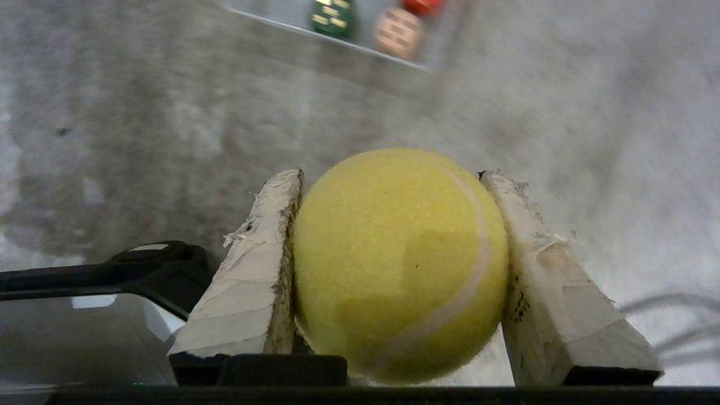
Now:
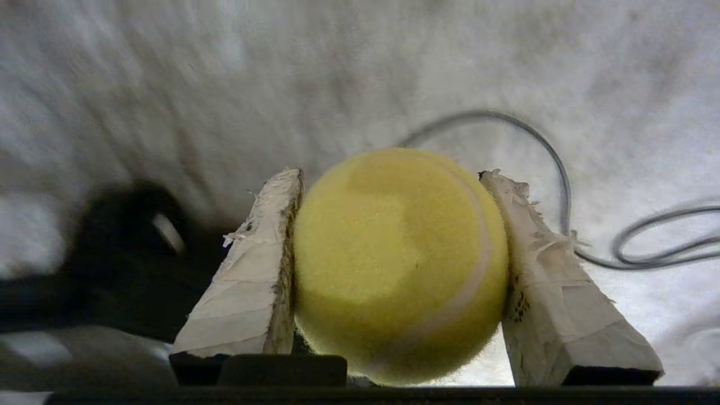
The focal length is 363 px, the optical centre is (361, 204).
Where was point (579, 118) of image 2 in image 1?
[544, 205]
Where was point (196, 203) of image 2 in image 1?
[216, 255]
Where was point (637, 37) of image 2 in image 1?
[577, 146]
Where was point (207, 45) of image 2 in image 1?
[261, 125]
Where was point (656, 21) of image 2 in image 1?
[588, 136]
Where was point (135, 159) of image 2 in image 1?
[178, 210]
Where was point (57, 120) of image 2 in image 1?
[127, 172]
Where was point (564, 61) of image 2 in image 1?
[526, 159]
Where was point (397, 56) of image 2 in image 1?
[400, 145]
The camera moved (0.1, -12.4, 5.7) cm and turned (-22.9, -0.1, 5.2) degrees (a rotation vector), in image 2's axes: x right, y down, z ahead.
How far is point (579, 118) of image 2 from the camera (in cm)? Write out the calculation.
In image 1: (544, 205)
Lens distortion: small
Corrected for the turn = (544, 205) rotated by (22.9, 0.1, -5.2) degrees = (554, 33)
Parallax in y = 33 - 118 = -85 px
Pixels from centre = 33 - 204 = -171 px
Depth = (focal length × move down - pixels from centre × move ahead) / parallax = (363 × (-12.4) - (-171) × 5.7) / (-85) = (-4501.2 - (-974.7)) / (-85) = -3526.5 / (-85) = 41.5 cm
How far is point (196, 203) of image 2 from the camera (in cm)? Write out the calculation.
In image 1: (216, 255)
Lens distortion: small
Corrected for the turn = (216, 255) rotated by (22.9, 0.1, -5.2) degrees = (213, 121)
Parallax in y = 121 - 203 = -82 px
Pixels from centre = 121 - 204 = -83 px
Depth = (focal length × move down - pixels from centre × move ahead) / parallax = (363 × (-12.4) - (-83) × 5.7) / (-82) = (-4501.2 - (-473.1)) / (-82) = -4028.1 / (-82) = 49.1 cm
